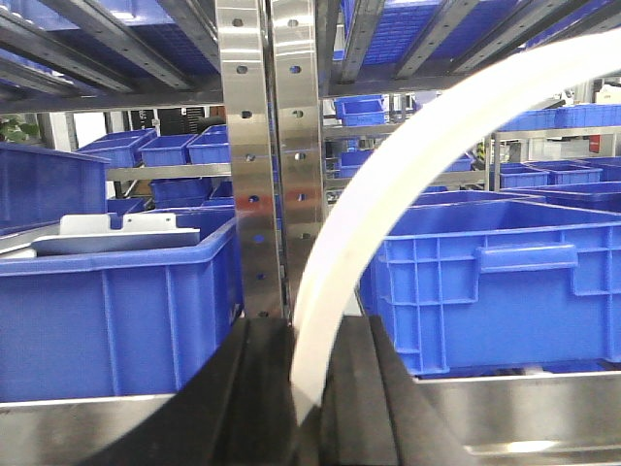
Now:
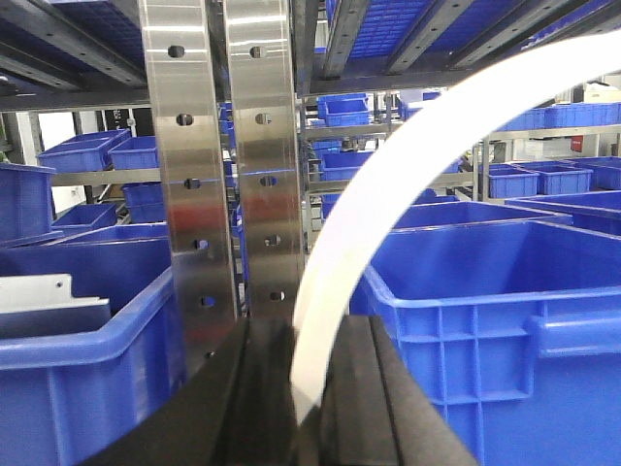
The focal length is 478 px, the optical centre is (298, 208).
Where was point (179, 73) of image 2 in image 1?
[242, 79]
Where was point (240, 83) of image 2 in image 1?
[282, 89]
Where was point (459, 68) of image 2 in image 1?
[459, 73]
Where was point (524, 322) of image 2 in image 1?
[472, 251]
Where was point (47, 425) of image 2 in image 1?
[162, 306]
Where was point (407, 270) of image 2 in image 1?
hidden
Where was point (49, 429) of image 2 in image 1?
[163, 309]
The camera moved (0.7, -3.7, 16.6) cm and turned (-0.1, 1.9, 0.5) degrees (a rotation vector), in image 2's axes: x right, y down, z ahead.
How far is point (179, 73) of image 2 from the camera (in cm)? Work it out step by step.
In image 1: (242, 79)
Lens distortion: small
Without the rotation = (242, 79) rotated by (0.1, -1.9, -0.5) degrees = (225, 78)
Shift in x = 225 - 179 = 46 px
Pixels from centre = 225 - 298 = -73 px
Depth = (focal length · move right - pixels from centre · move ahead) / shift = (478 · 0.7 - (-73) · 16.6) / 46 = (334.6 - (-1211.8)) / 46 = 1546.4 / 46 = 33.6 cm
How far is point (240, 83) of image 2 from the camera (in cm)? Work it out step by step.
In image 1: (282, 89)
Lens distortion: small
Without the rotation = (282, 89) rotated by (0.1, -1.9, -0.5) degrees = (265, 88)
Shift in x = 265 - 240 = 25 px
Pixels from centre = 265 - 298 = -33 px
Depth = (focal length · move right - pixels from centre · move ahead) / shift = (478 · 0.7 - (-33) · 16.6) / 25 = (334.6 - (-547.8)) / 25 = 882.4 / 25 = 35.3 cm
